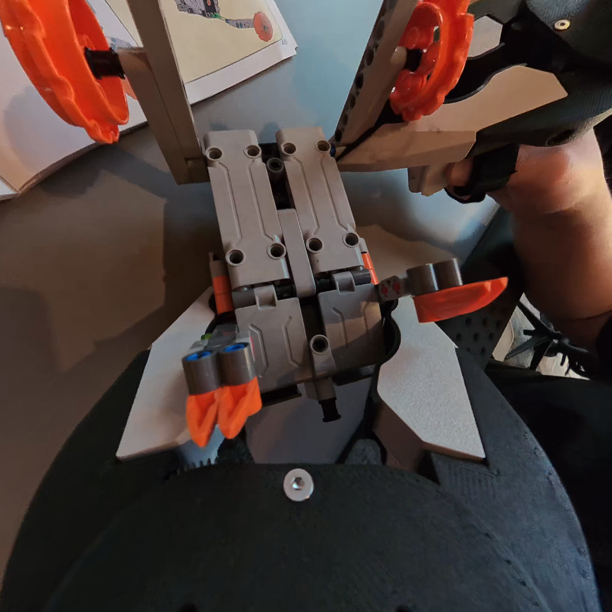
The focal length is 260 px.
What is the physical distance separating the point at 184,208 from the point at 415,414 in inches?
5.95

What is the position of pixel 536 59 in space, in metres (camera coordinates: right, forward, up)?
(0.114, 0.127, 0.122)

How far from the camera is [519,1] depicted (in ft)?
0.426

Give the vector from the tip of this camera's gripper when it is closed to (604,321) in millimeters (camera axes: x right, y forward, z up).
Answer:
(343, 141, -32)

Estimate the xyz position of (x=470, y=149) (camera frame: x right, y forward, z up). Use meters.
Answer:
(0.079, 0.123, 0.075)

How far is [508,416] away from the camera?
0.218 ft

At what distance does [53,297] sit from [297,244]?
11.9cm

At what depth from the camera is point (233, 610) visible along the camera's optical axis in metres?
0.037

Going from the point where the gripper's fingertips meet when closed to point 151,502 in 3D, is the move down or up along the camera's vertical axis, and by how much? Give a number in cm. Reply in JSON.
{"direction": "down", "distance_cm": 5.1}

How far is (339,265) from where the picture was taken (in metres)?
0.106

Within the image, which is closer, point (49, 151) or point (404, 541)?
point (404, 541)

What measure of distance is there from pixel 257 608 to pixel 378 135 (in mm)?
159

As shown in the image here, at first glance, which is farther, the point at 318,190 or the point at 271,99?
the point at 271,99

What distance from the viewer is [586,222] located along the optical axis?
0.210 meters

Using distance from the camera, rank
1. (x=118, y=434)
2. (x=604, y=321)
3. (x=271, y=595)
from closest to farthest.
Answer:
(x=271, y=595), (x=118, y=434), (x=604, y=321)

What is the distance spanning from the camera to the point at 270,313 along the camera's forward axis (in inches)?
3.79

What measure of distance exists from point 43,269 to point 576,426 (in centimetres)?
43.4

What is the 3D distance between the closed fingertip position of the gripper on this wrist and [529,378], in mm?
351

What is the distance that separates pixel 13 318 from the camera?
0.115 m

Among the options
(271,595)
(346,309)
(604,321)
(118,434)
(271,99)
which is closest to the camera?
(271,595)

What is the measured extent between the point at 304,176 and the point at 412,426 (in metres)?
0.106

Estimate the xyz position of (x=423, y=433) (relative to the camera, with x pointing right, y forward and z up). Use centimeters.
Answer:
(2.9, 6.3, -3.1)

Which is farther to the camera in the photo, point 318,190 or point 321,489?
point 318,190

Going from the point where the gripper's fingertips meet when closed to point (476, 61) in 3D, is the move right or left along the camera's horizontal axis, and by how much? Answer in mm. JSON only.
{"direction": "right", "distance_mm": 84}

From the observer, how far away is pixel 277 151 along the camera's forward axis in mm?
122

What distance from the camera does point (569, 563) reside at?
0.043 meters
